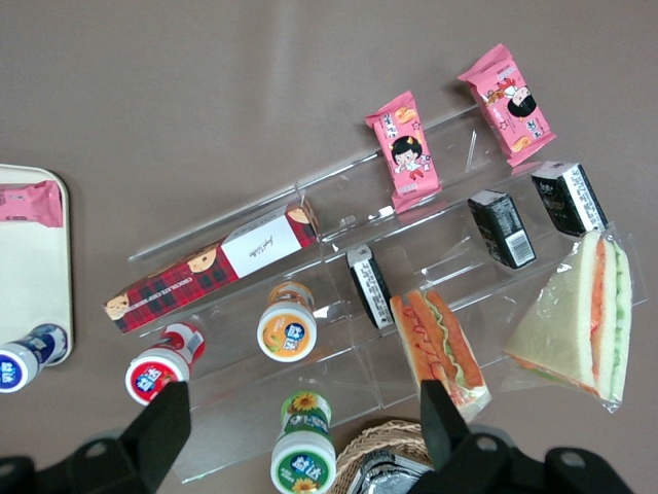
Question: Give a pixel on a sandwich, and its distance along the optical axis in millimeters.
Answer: <576, 320>, 316 mm

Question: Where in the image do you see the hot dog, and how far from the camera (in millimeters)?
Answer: <442, 345>, 323 mm

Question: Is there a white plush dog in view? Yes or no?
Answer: No

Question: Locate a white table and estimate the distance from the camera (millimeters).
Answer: Can't see any white table

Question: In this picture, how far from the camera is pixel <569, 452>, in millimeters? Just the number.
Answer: 89

